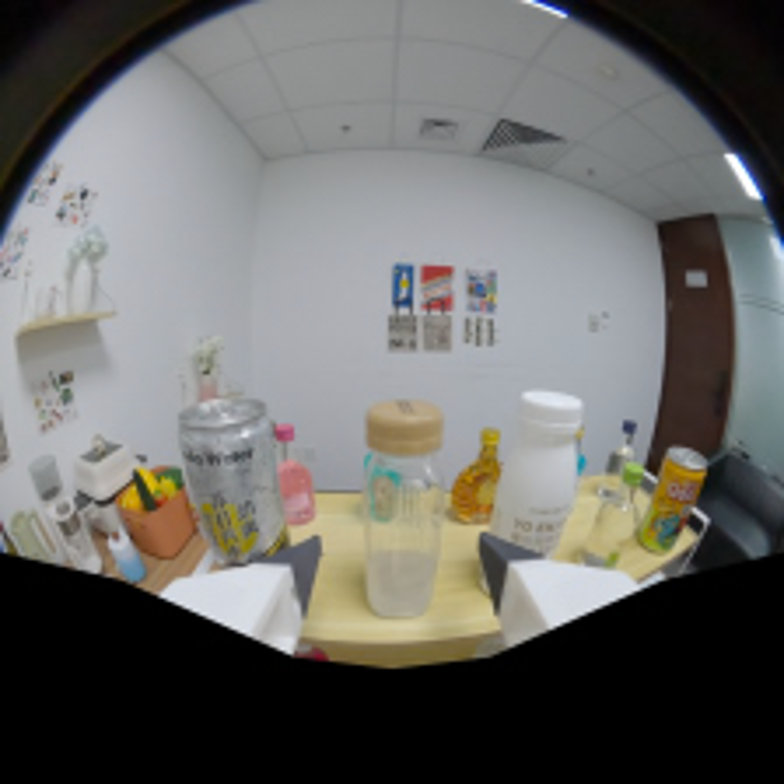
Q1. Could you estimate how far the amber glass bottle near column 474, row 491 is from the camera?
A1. 10.6 inches

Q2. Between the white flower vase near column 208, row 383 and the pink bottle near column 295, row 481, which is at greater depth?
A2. the white flower vase

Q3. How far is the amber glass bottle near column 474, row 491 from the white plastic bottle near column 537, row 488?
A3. 4.8 inches

